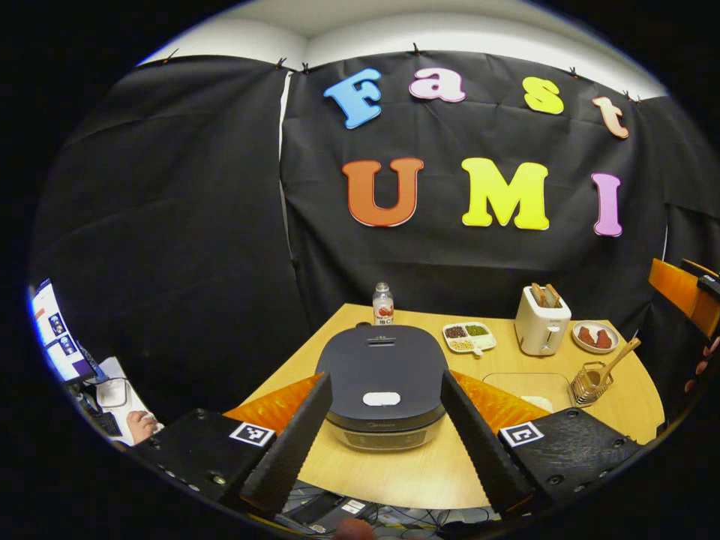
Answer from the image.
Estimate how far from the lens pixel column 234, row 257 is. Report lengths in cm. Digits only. 83.5
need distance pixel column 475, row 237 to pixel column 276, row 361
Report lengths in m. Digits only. 1.068
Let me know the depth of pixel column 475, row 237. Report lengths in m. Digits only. 0.785
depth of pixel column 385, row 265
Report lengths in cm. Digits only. 92.1
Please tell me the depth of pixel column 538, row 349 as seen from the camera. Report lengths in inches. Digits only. 18.6
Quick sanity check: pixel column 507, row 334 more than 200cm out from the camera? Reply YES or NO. NO
